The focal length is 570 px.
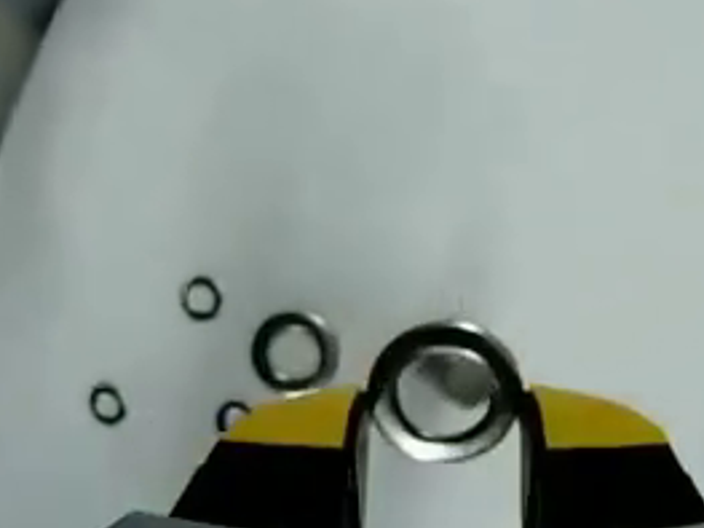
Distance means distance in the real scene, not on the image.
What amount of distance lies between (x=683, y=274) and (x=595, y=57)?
10.9cm

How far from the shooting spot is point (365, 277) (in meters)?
0.231

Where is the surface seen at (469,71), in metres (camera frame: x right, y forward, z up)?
(0.051, 0.232, 0.083)

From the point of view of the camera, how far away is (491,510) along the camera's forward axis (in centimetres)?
22.8

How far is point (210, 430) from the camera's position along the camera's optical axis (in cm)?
23.3

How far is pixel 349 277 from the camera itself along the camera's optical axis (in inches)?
9.11

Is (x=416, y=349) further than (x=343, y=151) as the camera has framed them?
No

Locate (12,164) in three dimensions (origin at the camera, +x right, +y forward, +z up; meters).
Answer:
(-0.166, 0.238, 0.039)

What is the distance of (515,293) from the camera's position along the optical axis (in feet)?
0.753

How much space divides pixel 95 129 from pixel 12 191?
5.4cm

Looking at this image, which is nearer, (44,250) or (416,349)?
(416,349)

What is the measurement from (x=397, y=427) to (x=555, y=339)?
0.122 m

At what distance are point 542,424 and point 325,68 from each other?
0.185 meters

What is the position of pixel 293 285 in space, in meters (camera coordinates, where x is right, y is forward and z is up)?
(-0.024, 0.232, -0.009)

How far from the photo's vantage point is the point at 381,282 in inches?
9.10

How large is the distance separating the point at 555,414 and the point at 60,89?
250 millimetres

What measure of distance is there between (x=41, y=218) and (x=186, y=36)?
10.9cm

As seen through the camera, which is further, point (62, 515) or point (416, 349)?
point (62, 515)

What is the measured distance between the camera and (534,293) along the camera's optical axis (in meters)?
0.229

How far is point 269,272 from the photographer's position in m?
0.233

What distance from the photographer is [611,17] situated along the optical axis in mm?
230
